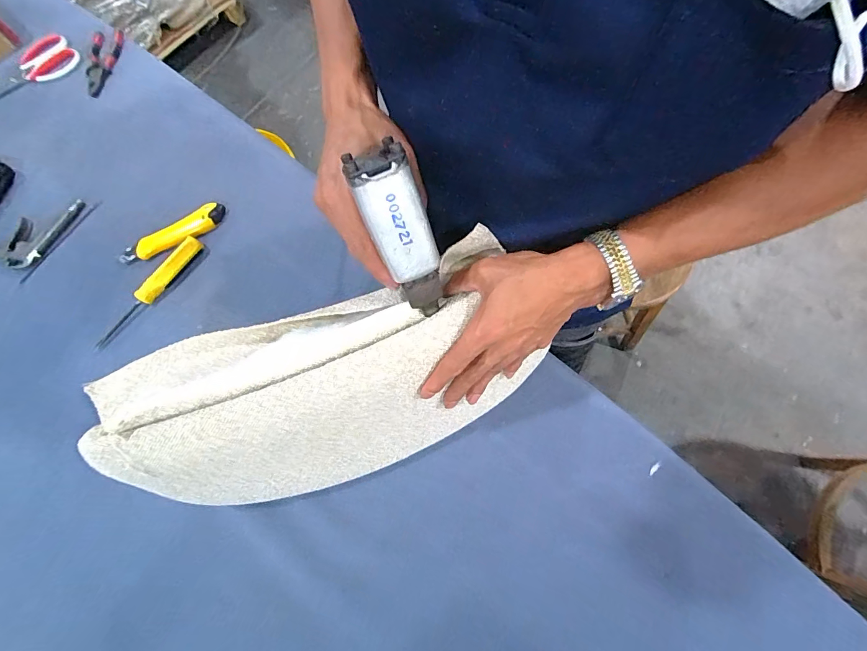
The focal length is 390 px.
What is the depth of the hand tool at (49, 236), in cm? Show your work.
Edge pixels: (79, 199), (16, 269)
True span parallel to the image plane ≈ 15.0 cm
Span in the image = sqrt((79 - 16)^2 + (269 - 199)^2) = 94 px
Depth = focal length * true span / span in the image = 390 * 15.0 / 94 = 62.2 cm
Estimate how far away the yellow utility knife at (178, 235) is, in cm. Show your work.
Edge pixels: (124, 262), (226, 208)
True span parallel to the image plane ≈ 17.7 cm
Span in the image = sqrt((226 - 124)^2 + (262 - 208)^2) = 115 px
Depth = focal length * true span / span in the image = 390 * 17.7 / 115 = 60.0 cm
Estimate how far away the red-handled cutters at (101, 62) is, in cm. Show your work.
Edge pixels: (114, 32), (99, 95)
True span parallel to the image plane ≈ 12.1 cm
Span in the image = sqrt((114 - 99)^2 + (95 - 32)^2) = 65 px
Depth = focal length * true span / span in the image = 390 * 12.1 / 65 = 72.6 cm
